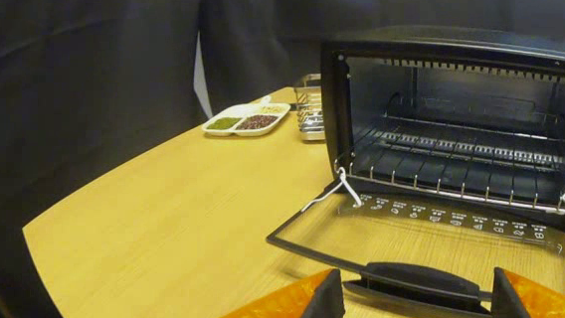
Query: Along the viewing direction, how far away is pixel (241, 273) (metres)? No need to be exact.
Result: 0.29 m
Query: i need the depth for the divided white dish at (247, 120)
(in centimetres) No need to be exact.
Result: 61 cm
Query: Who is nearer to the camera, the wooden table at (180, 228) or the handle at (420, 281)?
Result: The handle
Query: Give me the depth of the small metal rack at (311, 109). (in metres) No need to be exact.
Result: 0.49 m
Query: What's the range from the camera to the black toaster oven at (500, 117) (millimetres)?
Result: 371 mm
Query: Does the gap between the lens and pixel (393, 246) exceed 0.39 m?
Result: Nope
